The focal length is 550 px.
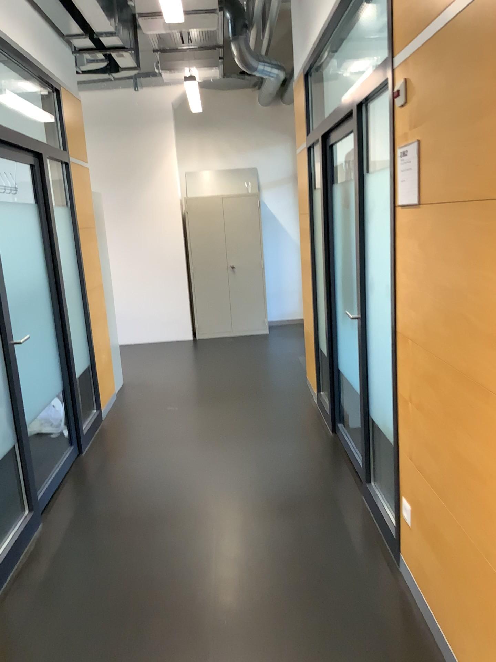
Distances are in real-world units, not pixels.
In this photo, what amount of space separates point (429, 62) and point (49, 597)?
8.38 ft

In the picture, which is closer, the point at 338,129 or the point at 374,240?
the point at 374,240

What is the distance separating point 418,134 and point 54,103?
3224mm

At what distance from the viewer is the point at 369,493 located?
9.75ft

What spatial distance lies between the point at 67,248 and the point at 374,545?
2680 millimetres

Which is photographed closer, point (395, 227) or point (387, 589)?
point (395, 227)

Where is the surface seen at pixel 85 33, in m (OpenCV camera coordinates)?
(-1.22, -2.19, 4.16)

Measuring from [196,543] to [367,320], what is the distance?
141 centimetres

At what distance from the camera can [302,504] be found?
3.01 m

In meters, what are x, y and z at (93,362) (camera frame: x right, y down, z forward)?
(-1.24, 0.31, 4.46)

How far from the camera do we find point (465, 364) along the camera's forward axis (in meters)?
1.62

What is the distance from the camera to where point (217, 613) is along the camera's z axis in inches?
88.0

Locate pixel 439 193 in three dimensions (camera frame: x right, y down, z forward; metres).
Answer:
(0.59, -0.40, 1.70)

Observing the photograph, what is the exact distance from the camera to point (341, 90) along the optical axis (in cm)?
439

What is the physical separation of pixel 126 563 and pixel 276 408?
2180 millimetres

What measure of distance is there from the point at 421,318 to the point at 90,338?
3.01m

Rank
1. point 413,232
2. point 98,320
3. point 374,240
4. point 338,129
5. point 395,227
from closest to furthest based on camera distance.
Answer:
point 413,232 < point 395,227 < point 374,240 < point 338,129 < point 98,320

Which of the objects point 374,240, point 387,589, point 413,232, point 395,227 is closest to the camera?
point 413,232

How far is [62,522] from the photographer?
299 centimetres

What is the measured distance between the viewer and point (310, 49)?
4262 mm

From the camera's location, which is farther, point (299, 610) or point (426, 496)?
point (299, 610)

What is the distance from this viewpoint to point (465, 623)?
170 centimetres

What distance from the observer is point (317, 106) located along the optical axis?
15.0 feet
